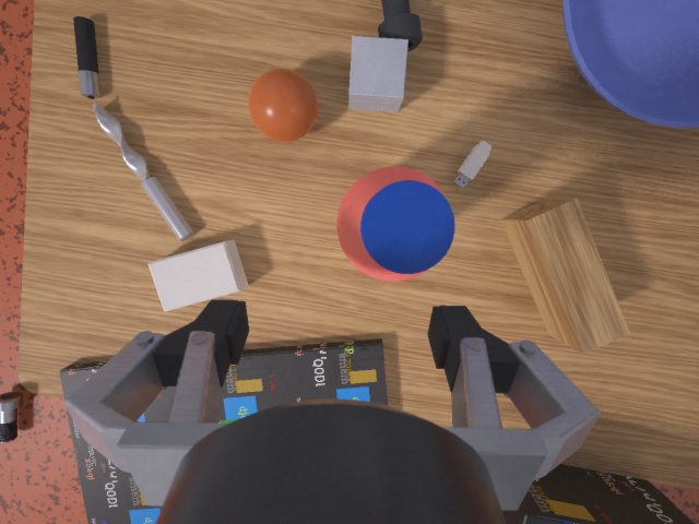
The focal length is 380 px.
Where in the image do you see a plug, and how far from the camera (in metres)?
(472, 164), 0.236 metres

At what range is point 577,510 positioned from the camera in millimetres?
222

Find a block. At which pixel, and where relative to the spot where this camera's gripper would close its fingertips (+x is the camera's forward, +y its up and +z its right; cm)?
(198, 275), offset (10.5, 1.0, -9.0)

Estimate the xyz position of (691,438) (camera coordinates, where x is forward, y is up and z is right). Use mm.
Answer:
(266, -125, 242)

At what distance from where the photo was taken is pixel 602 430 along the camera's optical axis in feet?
0.87

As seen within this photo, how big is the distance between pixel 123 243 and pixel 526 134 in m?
0.27

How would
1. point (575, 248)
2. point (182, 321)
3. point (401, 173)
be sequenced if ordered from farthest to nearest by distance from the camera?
1. point (182, 321)
2. point (575, 248)
3. point (401, 173)

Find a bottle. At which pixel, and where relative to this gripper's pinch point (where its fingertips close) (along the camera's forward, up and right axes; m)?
(394, 224), offset (-0.007, 0.031, 0.018)

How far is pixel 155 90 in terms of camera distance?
0.782 ft

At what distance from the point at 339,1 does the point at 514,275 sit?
207 millimetres

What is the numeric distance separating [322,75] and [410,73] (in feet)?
0.18

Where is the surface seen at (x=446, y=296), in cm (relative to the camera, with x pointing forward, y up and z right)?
(25.4, -2.3, 6.5)

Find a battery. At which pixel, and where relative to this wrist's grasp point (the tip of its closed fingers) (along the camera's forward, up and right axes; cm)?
[86, 57], offset (10.0, 14.2, -15.5)

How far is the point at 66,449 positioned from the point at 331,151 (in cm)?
28.2

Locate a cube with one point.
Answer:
(377, 73)

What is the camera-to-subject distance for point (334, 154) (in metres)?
0.24

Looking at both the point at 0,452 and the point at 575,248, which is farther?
the point at 0,452

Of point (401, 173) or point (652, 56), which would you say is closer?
point (401, 173)

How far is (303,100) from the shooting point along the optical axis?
20.6 cm

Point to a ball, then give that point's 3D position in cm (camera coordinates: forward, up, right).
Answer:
(283, 105), at (20.2, 8.4, -3.5)

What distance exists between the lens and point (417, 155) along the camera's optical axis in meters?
0.24

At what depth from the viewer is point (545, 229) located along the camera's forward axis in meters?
0.21

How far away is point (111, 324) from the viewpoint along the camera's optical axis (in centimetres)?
25.8
